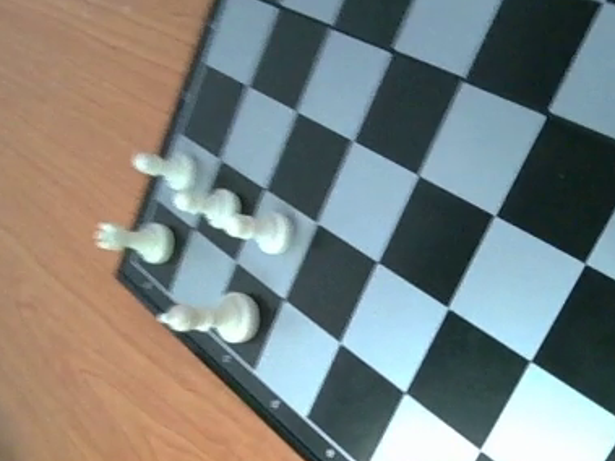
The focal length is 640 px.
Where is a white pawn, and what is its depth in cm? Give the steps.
Pixel: (153, 241)
Endpoints: (97, 226), (173, 249)
Size in the image = √((173 − 97)² + (249 − 226)²) = 79 px
True size ≈ 3.2 cm
Distance from the camera = focal length × true size / size in the image = 640 × 3.2 / 79 = 25.9 cm
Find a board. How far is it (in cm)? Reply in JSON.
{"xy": [593, 184], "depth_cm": 17.4}
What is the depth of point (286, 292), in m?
0.24
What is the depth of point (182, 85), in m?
0.28
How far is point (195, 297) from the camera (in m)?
0.27
